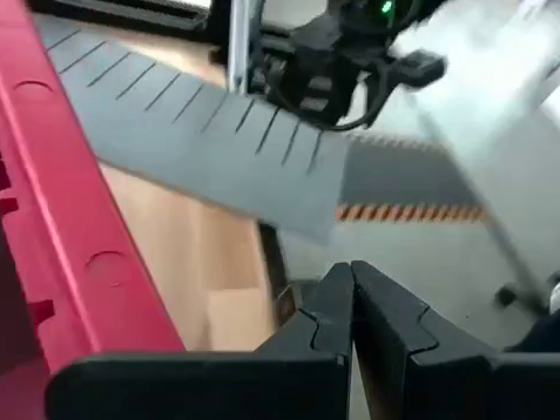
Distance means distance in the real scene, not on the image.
Question: How much distance lies between the spot at pixel (481, 283) and the spot at pixel (486, 325), point to point?
Answer: 16.4 centimetres

Question: Find the depth of the spot at pixel (481, 283).
Answer: 130.1 centimetres

Question: What depth does the camera see the spot at pixel (486, 325) at?
Answer: 119.8 centimetres

Question: How far apart, point to point, are the spot at pixel (197, 203) and the spot at pixel (552, 381)?
Answer: 31.7 centimetres

